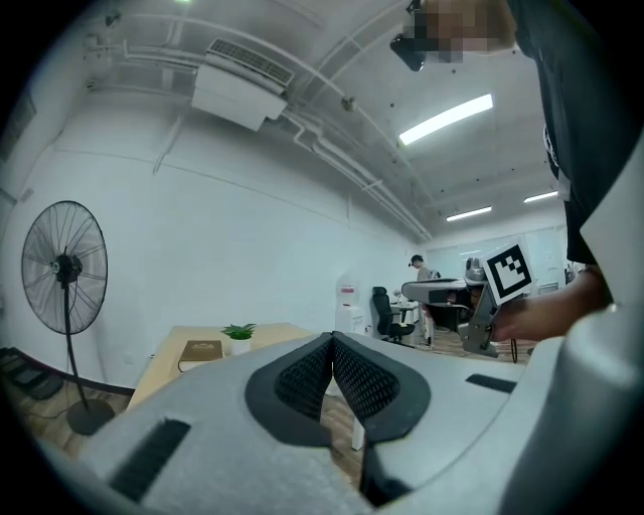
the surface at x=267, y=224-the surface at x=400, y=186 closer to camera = surface at x=267, y=224
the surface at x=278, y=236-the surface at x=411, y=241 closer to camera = surface at x=278, y=236
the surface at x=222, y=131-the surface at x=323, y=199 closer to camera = surface at x=222, y=131
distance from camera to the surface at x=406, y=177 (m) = 3.24
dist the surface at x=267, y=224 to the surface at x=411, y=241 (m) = 4.49
